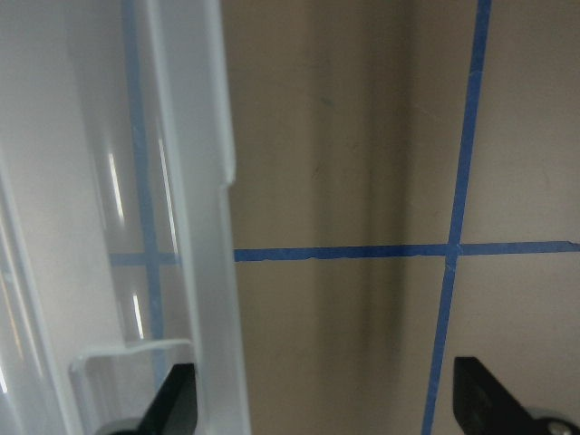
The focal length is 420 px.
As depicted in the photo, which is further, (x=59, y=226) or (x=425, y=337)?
(x=425, y=337)

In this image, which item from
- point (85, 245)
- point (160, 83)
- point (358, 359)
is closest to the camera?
point (160, 83)

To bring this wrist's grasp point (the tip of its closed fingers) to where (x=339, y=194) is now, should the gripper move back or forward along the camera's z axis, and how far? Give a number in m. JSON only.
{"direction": "forward", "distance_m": 0.156}

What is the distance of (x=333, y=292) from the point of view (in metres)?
0.340

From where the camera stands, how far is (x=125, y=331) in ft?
1.072

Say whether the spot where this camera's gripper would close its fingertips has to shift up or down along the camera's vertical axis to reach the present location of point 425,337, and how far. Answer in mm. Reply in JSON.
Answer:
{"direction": "down", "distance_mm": 46}

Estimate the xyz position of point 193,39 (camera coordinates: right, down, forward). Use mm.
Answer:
(-67, -115, 273)

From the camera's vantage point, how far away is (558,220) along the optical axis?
1.125 feet

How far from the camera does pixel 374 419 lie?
38.3 cm

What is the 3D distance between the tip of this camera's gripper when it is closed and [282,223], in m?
0.168

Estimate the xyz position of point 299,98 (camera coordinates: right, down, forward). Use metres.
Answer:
(0.003, -0.081, 0.292)

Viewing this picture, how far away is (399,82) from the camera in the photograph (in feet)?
0.973

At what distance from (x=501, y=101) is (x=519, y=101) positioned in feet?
0.047

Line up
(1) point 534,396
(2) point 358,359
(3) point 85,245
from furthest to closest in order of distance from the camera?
(1) point 534,396, (2) point 358,359, (3) point 85,245

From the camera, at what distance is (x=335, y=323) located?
13.72 inches

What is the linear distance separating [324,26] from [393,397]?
1.032ft

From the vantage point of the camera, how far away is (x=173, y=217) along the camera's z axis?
1.006 feet

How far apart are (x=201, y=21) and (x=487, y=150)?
22.5 centimetres

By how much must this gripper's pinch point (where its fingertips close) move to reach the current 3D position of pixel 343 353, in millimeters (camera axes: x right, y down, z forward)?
(30, 59, 198)

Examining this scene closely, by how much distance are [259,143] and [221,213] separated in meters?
0.059

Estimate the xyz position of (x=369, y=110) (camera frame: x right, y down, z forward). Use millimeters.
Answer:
(53, -75, 300)

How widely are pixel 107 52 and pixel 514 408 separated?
0.940 ft

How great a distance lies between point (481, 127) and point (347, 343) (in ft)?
0.666

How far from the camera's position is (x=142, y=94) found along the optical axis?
0.917 feet

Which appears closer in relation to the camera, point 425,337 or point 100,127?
point 100,127

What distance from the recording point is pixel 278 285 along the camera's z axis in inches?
13.08
